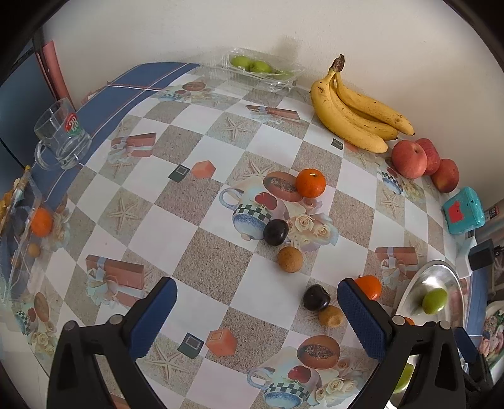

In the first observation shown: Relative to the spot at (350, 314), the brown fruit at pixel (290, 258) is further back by 9 centimetres.
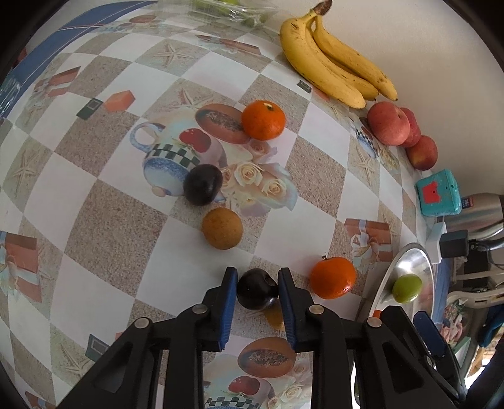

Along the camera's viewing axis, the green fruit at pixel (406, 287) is 17 centimetres out.
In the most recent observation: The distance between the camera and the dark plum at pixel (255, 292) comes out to 11 centimetres.
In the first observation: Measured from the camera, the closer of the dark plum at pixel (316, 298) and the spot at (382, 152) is the dark plum at pixel (316, 298).
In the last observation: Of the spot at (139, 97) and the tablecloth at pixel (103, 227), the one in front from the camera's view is the tablecloth at pixel (103, 227).
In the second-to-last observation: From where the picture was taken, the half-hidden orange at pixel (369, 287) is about 16 centimetres away.
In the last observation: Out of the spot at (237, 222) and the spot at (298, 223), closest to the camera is the spot at (237, 222).
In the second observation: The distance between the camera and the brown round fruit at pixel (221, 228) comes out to 11 centimetres.
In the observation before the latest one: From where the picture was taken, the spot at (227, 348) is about 16 centimetres away.
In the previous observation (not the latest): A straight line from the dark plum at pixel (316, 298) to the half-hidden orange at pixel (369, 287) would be 6 centimetres long.
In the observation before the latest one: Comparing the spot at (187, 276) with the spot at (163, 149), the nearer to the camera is the spot at (187, 276).
